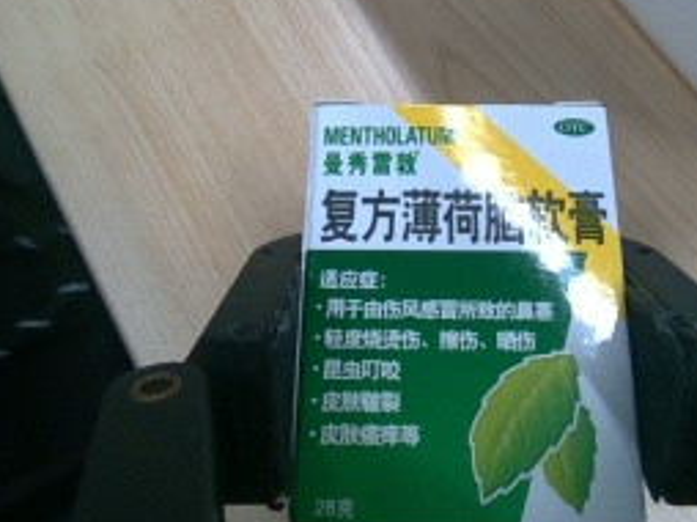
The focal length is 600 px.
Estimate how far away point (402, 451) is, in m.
0.076
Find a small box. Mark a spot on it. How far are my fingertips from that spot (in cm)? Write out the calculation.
Where the fingertips would meet: pixel (444, 278), depth: about 11.2 cm
Small box: pixel (467, 416), depth: about 7.7 cm
Forward = object depth - fingertip depth = 7.7 - 11.2 = -3.5 cm
Right of the fingertips: about 0.0 cm
Down from the fingertips: about 1.6 cm
Total distance = sqrt(forward^2 + right^2 + down^2) = sqrt((-3.5)^2 + 0.0^2 + 1.6^2) = 3.8 cm
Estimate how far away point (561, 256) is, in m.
0.082
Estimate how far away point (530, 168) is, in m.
0.085
